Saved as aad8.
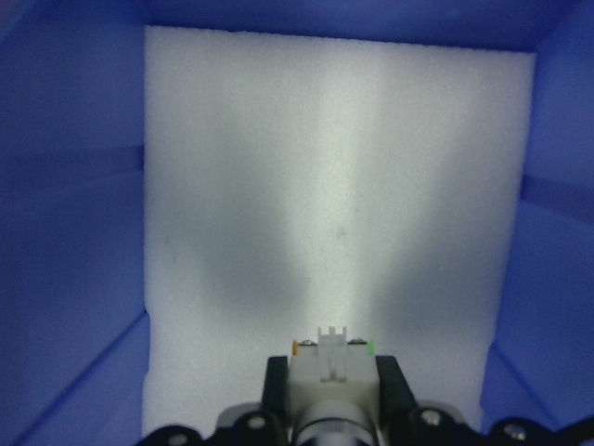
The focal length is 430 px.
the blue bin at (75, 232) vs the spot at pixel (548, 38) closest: blue bin at (75, 232)
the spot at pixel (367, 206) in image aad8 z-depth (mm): 225
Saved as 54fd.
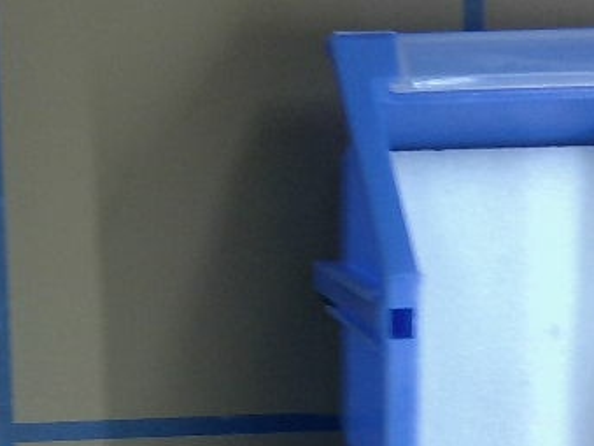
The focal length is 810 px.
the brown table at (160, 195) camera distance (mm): 397
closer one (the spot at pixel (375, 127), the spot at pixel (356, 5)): spot at pixel (375, 127)
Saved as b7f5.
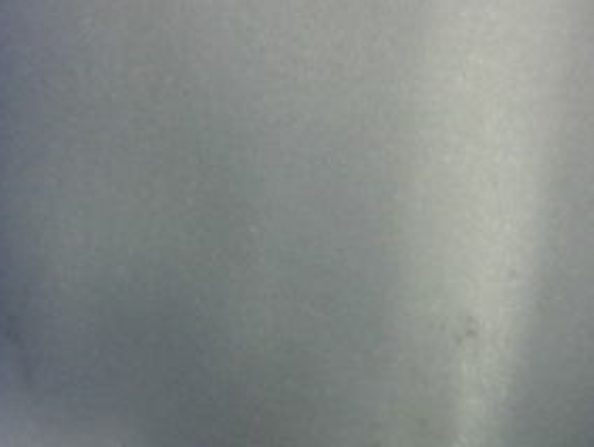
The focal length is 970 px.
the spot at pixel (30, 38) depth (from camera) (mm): 196
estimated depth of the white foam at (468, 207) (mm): 195
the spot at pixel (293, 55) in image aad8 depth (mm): 211
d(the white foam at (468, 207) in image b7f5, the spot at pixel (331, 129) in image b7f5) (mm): 32
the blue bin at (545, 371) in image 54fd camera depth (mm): 428
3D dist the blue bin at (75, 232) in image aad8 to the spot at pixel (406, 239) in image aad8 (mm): 157
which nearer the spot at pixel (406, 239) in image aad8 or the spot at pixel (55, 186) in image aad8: spot at pixel (55, 186) in image aad8
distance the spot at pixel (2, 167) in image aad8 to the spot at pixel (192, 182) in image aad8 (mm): 102
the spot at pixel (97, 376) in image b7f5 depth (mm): 206
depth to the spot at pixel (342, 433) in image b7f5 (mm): 204
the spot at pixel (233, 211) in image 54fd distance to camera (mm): 403
